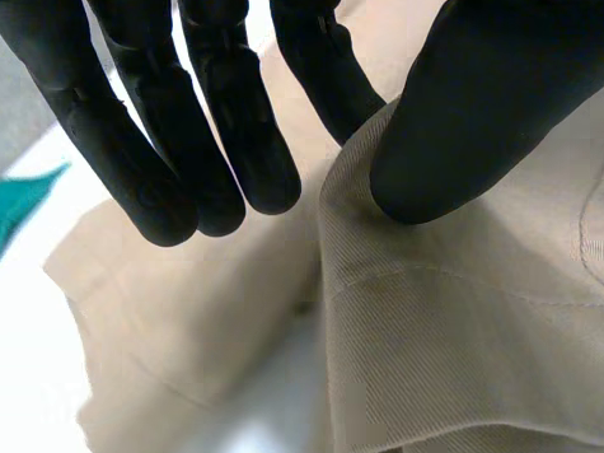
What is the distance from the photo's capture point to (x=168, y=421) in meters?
0.226

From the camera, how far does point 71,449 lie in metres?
0.247

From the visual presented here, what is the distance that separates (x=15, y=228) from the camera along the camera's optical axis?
0.459m

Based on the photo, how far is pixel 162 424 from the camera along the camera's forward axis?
0.227 meters

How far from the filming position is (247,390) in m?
0.217

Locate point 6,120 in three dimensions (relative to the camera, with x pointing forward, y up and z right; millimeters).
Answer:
(614, 133, -370)

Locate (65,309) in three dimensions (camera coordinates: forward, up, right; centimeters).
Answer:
(33.5, -5.7, -16.3)

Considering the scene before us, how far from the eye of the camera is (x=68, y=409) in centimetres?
26.8

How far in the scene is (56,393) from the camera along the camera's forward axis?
0.280m

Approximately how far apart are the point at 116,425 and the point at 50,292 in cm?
16.0

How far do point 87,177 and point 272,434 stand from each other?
352 mm

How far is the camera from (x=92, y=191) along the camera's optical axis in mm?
441

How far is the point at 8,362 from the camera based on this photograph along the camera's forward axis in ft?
1.064

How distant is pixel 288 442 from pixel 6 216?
0.387 meters

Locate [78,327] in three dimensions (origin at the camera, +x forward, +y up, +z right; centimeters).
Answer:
(29.6, -6.1, -13.6)
